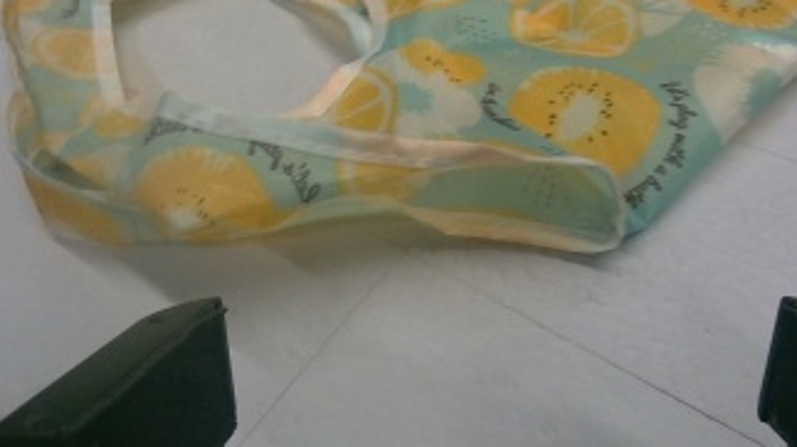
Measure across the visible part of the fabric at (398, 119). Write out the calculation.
True size ~ 25.4 cm
Edge pixels: (8, 119), (748, 119)
Size in pixels = 748 - 8 = 740 px
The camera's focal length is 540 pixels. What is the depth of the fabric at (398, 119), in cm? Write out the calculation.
Depth = focal length * true size / size in pixels = 540 * 25.4 / 740 = 18.5 cm
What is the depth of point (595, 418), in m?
0.135
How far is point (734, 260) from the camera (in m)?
0.154
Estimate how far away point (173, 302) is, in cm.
16.8
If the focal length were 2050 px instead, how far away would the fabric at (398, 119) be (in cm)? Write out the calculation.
Depth = focal length * true size / size in pixels = 2050 * 25.4 / 740 = 70.4 cm
